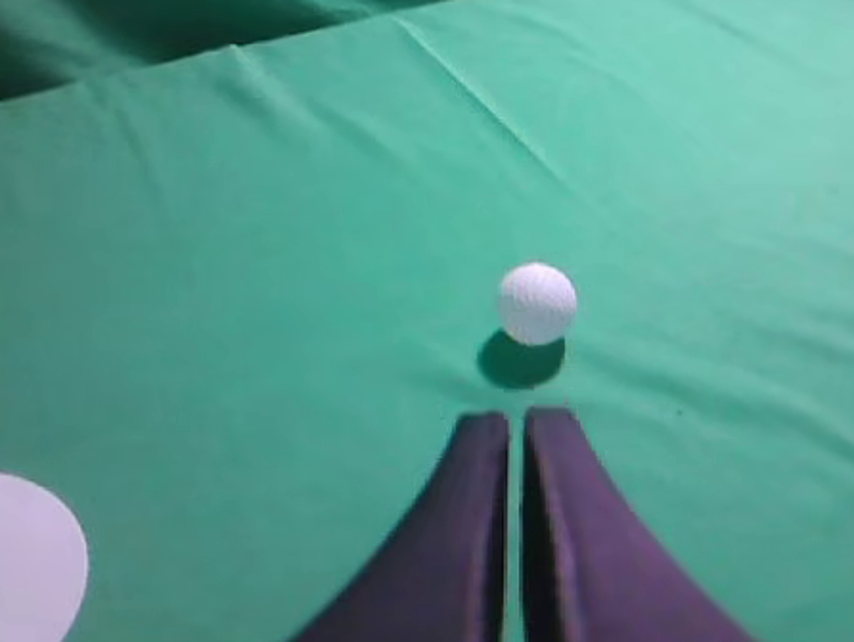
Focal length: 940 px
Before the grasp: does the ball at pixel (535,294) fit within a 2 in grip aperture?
yes
